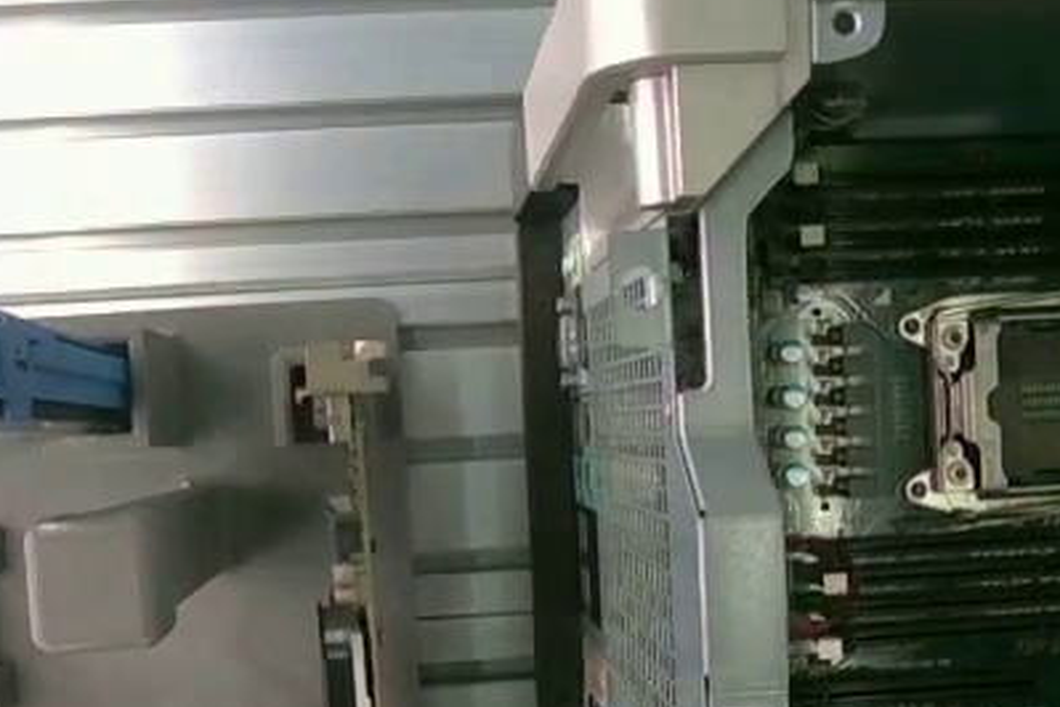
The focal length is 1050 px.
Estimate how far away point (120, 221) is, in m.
0.367
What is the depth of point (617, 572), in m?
0.294
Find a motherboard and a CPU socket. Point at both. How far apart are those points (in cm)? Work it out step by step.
Motherboard: pixel (1024, 346), depth: about 35.5 cm
CPU socket: pixel (1053, 421), depth: about 35.7 cm
Difference in the image plane: about 2.8 cm
Depth difference = 35.7 - 35.5 = 0.2 cm
Distance = sqrt(difference in the image plane^2 + depth difference^2) = sqrt(2.8^2 + 0.2^2) = 2.8 cm
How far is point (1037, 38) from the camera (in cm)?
24.3
